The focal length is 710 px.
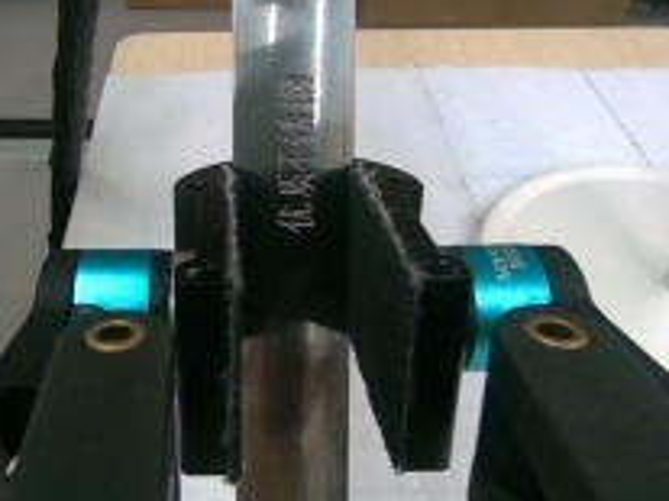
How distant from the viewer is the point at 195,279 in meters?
0.077

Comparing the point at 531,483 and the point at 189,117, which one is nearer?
the point at 531,483

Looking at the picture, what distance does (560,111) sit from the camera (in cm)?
53.8

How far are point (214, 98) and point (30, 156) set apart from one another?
1065 mm

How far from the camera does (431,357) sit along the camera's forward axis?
0.081m

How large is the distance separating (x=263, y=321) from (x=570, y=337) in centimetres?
4.6

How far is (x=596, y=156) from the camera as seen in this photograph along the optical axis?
0.501 meters

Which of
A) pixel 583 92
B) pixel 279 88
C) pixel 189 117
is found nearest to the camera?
pixel 279 88

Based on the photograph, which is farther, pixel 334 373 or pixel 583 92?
pixel 583 92

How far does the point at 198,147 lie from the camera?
0.470 meters

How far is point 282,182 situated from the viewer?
0.103 metres

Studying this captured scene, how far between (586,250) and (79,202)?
29.7cm

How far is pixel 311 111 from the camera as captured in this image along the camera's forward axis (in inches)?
3.95

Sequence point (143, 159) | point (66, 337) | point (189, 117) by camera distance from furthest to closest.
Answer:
point (189, 117) → point (143, 159) → point (66, 337)

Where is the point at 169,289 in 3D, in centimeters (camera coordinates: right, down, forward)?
(-2.0, 0.5, 8.3)

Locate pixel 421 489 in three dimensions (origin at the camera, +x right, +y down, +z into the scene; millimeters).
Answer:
(35, 100, 314)

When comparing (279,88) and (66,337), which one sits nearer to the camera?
(66,337)

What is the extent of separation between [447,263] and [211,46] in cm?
55.2

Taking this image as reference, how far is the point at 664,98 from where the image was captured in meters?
0.561

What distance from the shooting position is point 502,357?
0.072 metres

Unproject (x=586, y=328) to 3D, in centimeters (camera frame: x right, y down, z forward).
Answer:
(2.4, 0.7, 7.4)

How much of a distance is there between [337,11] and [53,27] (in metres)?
2.009

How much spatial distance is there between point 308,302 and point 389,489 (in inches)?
8.97
